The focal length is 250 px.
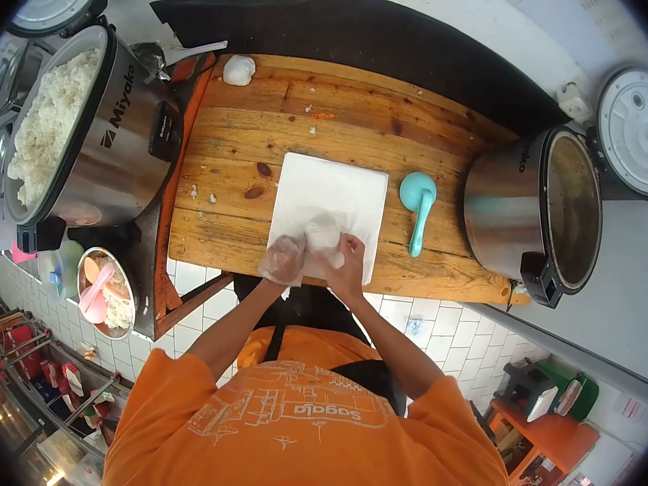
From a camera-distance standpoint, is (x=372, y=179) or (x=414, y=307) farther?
(x=414, y=307)

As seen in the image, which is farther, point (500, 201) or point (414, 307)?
point (414, 307)

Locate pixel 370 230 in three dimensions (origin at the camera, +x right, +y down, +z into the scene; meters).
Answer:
(0.114, -0.031, 0.600)

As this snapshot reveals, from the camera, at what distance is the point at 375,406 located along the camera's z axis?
0.922 ft

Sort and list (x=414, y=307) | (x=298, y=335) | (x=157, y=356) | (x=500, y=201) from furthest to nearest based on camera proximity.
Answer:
1. (x=414, y=307)
2. (x=298, y=335)
3. (x=500, y=201)
4. (x=157, y=356)

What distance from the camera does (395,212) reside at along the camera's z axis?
611 mm

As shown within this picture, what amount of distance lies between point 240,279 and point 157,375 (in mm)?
852

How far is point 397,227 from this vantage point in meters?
0.615

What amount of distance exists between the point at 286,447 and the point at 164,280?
0.528 m

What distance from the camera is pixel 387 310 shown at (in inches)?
55.68

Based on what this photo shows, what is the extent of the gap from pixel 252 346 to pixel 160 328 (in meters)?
0.272

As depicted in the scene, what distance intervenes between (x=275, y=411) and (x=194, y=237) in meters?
0.450

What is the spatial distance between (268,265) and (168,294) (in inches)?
13.22

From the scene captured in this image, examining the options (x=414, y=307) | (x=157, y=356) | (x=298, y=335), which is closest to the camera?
(x=157, y=356)

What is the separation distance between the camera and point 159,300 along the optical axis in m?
0.519

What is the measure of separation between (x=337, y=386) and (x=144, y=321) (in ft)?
1.628

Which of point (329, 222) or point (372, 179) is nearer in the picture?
point (329, 222)

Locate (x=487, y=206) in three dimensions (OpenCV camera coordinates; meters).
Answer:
(0.360, -0.081, 0.460)

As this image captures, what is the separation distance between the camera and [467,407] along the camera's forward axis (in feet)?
0.778

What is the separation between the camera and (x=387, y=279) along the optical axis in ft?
2.011

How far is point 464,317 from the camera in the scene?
4.699 ft

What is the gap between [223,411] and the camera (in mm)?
254

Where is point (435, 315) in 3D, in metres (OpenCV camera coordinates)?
(0.694, 0.455, 1.400)
